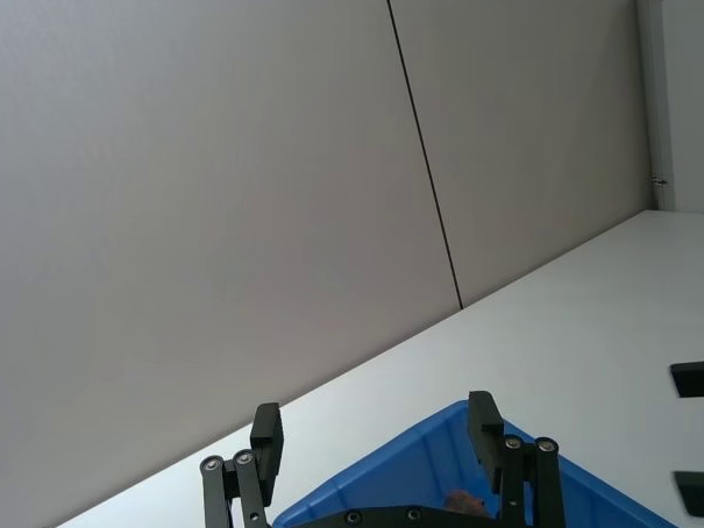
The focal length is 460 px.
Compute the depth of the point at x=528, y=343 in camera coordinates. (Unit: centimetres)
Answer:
52.9 centimetres.
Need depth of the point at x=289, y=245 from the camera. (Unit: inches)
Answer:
20.6 inches.
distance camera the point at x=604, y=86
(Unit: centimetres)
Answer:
70.1 centimetres.
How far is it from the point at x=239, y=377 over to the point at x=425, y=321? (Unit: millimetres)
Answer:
258 millimetres.
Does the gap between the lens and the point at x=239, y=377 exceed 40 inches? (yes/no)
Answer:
No.
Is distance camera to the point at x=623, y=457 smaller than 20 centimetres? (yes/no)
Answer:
No.
